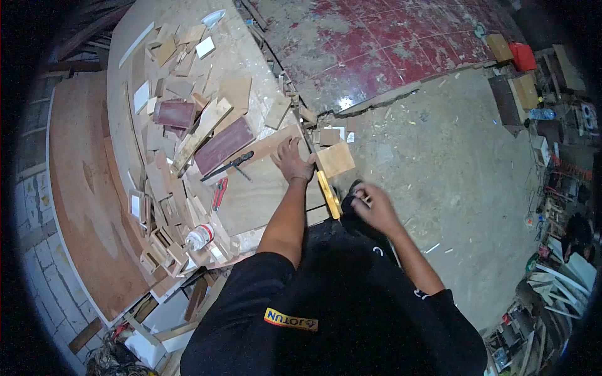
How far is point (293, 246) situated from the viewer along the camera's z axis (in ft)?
1.212

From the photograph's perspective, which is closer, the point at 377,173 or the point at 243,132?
the point at 243,132

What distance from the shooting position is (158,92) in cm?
60.8

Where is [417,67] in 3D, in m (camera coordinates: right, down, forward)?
(0.715, -0.860, 0.946)

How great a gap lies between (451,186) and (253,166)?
4.890ft

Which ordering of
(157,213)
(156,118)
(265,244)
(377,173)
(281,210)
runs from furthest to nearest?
(377,173) → (157,213) → (156,118) → (281,210) → (265,244)

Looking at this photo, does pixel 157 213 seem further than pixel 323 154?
Yes

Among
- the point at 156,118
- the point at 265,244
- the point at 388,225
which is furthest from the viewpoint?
the point at 156,118

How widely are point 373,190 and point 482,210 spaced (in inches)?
68.36

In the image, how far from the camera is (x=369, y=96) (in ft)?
3.595

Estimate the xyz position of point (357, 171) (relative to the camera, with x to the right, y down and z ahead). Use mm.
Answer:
(327, -163, 1358)

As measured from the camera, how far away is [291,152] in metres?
0.584

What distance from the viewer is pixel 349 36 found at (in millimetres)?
950

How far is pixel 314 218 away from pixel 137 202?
835 millimetres

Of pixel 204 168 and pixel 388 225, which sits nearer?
pixel 388 225

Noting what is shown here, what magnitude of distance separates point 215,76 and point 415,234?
169.3 cm

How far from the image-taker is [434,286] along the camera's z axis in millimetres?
359

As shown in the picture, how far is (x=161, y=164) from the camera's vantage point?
0.685 metres

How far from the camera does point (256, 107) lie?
2.012 ft

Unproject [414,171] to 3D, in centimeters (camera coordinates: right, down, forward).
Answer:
(76.1, -17.1, 128.0)

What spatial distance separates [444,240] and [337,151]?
1.515 metres

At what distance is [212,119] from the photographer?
0.597 m

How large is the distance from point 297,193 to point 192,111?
48.5cm
